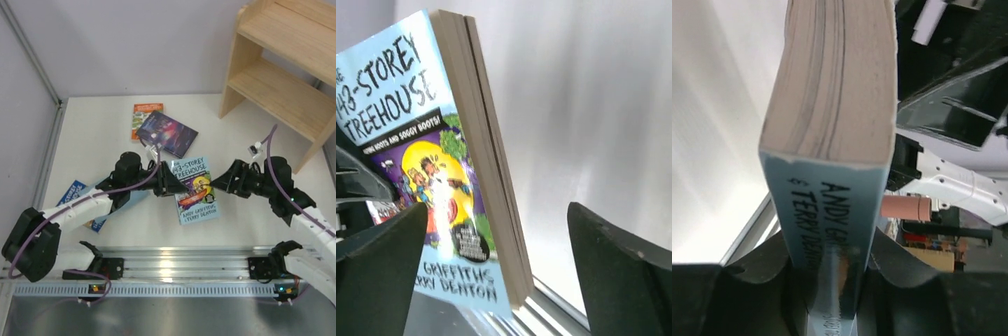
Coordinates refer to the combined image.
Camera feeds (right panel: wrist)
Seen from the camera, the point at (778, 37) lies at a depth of 15.5 inches.
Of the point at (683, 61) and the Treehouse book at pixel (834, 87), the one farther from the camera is the point at (683, 61).
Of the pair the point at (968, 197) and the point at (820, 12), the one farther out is the point at (968, 197).
